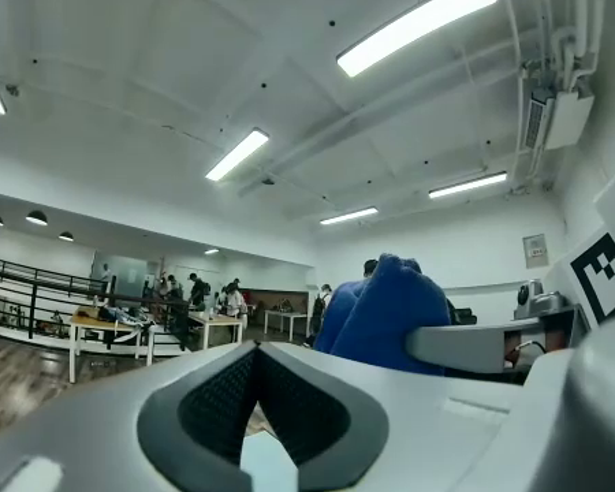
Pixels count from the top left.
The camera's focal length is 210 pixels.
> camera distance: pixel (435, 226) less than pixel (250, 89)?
nope
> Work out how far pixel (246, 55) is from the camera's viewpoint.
166 cm
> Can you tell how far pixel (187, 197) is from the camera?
338 cm
